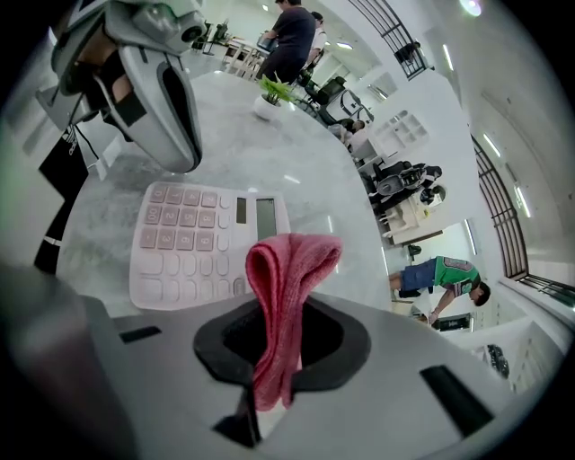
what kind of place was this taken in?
an indoor lab or office-like room
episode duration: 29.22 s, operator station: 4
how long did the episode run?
29.22 s
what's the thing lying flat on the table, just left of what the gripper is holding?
a pale pink calculator
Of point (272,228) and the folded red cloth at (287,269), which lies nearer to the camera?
folded red cloth at (287,269)
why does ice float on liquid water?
Ice is less dense than liquid water because its molecules spread out into an open crystal structure when it freezes.
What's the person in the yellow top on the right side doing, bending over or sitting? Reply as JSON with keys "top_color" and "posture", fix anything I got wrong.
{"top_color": "green", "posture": "bending over"}
